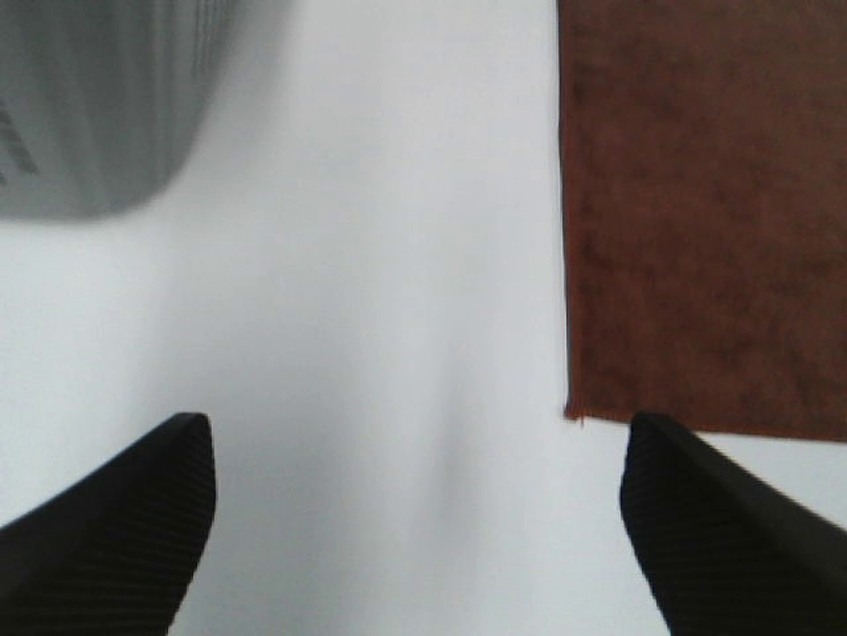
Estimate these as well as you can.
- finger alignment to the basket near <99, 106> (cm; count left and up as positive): (7.6, 5.7)
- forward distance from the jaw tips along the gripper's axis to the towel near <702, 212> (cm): 25.0
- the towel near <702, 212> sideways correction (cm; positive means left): -15.9
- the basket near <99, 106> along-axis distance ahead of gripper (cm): 6.3
